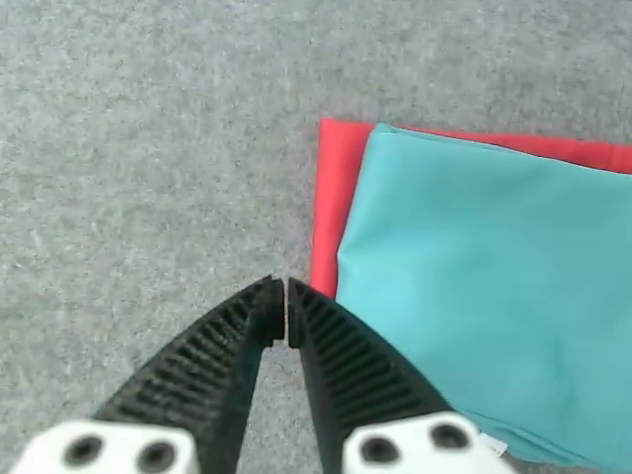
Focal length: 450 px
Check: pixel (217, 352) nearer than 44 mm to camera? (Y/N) N
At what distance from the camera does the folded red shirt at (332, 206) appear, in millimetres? 235 mm
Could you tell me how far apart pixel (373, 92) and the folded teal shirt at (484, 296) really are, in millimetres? 124 mm
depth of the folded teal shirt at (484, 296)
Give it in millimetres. 209 mm
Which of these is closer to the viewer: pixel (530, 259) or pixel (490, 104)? pixel (530, 259)
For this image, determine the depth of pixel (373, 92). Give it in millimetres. 250 mm
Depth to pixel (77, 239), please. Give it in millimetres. 244 mm
